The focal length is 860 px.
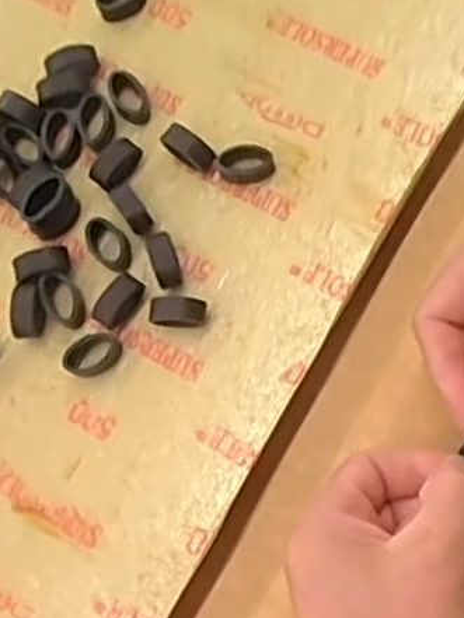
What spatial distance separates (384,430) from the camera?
1.094 feet

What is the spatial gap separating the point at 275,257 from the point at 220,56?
94 millimetres

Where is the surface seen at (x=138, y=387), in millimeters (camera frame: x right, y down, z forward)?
(-36, 31, 336)

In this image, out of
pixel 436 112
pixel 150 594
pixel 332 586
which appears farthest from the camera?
pixel 436 112

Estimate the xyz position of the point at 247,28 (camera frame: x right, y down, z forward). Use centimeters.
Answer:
(0.7, -11.8, 37.4)

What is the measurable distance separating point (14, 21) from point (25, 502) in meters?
0.206

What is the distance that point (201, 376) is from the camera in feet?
1.091

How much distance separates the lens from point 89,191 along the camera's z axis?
0.357 meters

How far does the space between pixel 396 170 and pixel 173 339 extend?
0.111m

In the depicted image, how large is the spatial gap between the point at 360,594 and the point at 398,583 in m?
0.012

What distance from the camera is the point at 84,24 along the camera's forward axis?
0.383 meters

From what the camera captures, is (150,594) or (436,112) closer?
(150,594)

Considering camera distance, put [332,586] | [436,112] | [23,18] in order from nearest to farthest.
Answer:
[332,586] → [436,112] → [23,18]

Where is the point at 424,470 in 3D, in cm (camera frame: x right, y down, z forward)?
(6.9, 5.8, 30.1)

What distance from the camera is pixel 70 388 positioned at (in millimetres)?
340

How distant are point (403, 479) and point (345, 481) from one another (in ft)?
0.081

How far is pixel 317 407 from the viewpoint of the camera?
13.48 inches

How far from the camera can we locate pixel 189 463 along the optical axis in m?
0.324

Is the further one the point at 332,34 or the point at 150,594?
the point at 332,34

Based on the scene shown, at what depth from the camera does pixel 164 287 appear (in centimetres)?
33.7

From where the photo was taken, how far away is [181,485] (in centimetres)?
32.2

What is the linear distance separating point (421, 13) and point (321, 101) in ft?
0.190

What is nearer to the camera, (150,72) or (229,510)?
(229,510)
